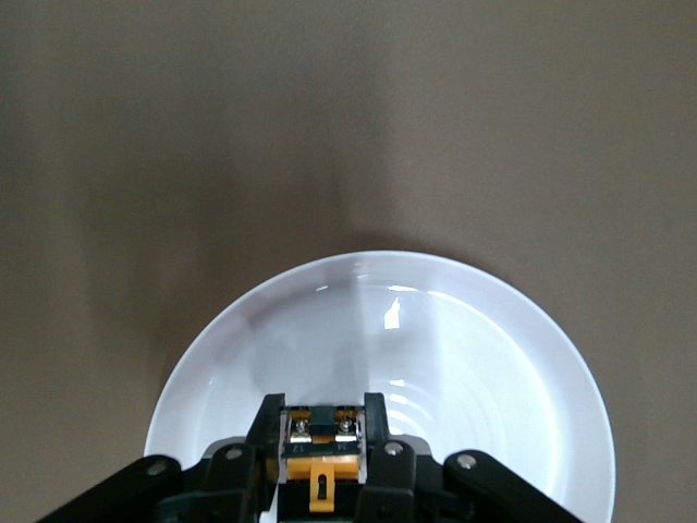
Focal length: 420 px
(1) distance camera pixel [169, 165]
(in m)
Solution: approximately 0.17m
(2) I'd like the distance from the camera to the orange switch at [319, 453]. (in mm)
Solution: approximately 128mm
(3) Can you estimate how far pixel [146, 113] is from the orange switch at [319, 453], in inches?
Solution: approximately 6in
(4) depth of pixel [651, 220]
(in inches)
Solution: approximately 7in
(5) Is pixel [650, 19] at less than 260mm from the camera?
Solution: yes
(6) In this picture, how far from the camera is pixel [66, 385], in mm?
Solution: approximately 172mm
